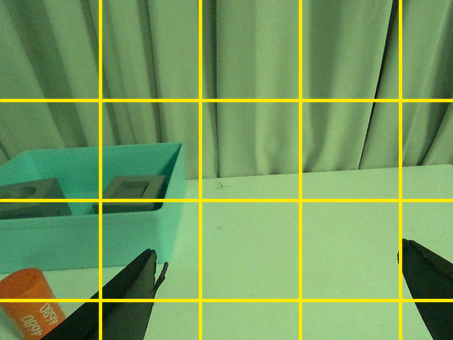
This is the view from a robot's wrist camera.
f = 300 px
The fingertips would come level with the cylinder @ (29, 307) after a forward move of 13.6 centimeters.
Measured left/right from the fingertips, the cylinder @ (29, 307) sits 23.9 centimeters left.
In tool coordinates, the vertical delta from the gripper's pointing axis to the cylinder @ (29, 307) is 20.9 centimeters down.
